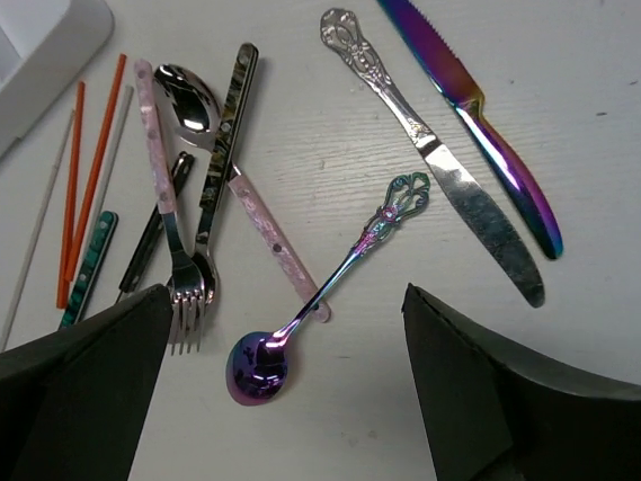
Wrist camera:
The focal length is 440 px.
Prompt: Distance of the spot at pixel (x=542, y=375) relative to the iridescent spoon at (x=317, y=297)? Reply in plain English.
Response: Approximately 217 mm.

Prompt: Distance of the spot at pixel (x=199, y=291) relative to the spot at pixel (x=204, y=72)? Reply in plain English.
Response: Approximately 161 mm.

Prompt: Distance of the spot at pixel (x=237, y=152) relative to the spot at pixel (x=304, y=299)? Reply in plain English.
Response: Approximately 115 mm.

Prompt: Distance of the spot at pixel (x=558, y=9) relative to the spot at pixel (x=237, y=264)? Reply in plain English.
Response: Approximately 253 mm.

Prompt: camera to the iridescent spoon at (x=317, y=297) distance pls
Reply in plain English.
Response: Close to 289 mm.

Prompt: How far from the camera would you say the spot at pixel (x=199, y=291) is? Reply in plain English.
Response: The camera is 307 mm from the spot at pixel (x=199, y=291).

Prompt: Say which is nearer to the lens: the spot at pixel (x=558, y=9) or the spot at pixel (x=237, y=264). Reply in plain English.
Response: The spot at pixel (x=558, y=9) is closer to the camera.

